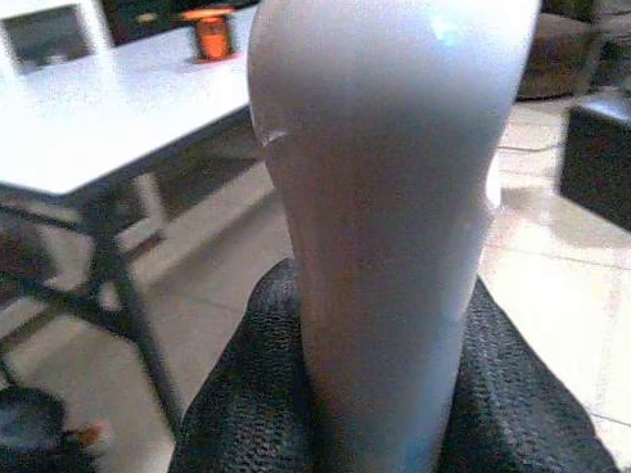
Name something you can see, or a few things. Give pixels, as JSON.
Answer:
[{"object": "white knob", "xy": [392, 197]}]

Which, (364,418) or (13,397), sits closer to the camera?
(364,418)

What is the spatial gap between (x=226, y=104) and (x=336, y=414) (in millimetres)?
617

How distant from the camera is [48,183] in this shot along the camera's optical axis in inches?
18.89

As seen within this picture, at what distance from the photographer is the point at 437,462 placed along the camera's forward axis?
2.71 inches

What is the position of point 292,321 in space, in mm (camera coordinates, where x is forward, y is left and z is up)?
(69, 3, -11)

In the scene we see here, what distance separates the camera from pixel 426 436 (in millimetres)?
64

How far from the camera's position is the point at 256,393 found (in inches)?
2.39

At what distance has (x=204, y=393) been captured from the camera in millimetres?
65

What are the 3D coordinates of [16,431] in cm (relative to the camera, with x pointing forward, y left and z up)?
(84.9, 48.9, -31.9)

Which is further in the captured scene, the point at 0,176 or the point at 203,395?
the point at 0,176

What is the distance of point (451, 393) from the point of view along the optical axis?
0.065 meters

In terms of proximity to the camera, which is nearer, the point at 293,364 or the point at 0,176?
the point at 293,364

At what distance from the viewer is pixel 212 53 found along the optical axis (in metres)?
0.891

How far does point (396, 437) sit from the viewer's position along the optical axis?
62 mm

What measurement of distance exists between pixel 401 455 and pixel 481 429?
0.033 feet
